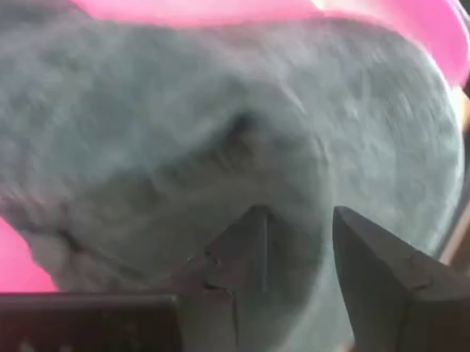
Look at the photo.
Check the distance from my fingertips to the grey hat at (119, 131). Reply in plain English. The grey hat at (119, 131) lies roughly 69 mm from the fingertips.
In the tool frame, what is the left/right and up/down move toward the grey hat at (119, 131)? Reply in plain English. In the gripper's own frame, pointing the fingers straight at the grey hat at (119, 131) calls for a shift of 62 mm to the left and 24 mm up.
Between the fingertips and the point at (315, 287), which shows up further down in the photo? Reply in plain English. In the photo, the point at (315, 287) appears further down.
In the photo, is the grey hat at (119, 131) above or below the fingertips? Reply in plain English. The grey hat at (119, 131) appears above the fingertips in the photo.
